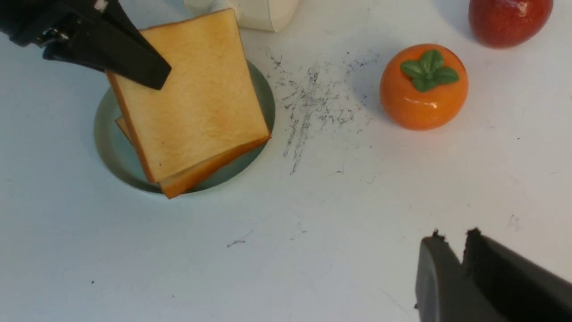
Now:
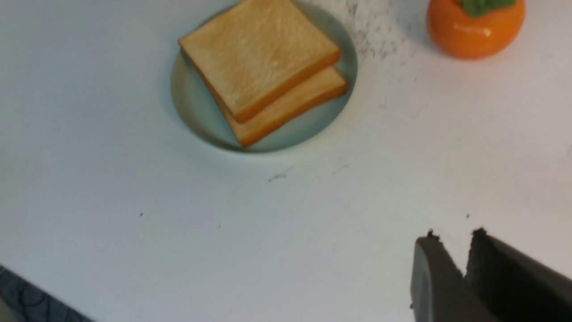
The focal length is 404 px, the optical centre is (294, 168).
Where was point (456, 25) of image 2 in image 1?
[406, 97]
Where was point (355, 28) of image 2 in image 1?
[316, 95]
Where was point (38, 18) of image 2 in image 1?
[1, 72]
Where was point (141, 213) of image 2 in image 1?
[91, 275]
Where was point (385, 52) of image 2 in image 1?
[343, 119]
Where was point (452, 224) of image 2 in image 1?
[406, 287]
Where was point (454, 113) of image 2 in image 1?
[407, 178]
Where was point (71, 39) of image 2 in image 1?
[33, 93]
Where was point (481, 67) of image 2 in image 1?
[430, 135]
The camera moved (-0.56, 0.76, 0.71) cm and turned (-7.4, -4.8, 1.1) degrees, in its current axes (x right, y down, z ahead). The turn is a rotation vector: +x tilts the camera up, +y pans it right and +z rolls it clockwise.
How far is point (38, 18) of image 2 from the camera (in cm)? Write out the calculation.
Same point in image 1: (1, 72)
Lens distortion: small
Without the rotation = (1, 72) rotated by (7.4, 4.8, -1.1) degrees = (38, 27)
Disparity in y = 27 - 18 = 9 px, too small to triangulate
Estimated depth ~ 50.6 cm
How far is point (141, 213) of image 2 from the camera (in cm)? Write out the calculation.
Same point in image 1: (91, 275)
Lens distortion: small
Without the rotation = (91, 275) rotated by (7.4, 4.8, -1.1) degrees = (138, 221)
Disparity in y = 221 - 213 = 8 px, too small to triangulate
Estimated depth ~ 38.3 cm
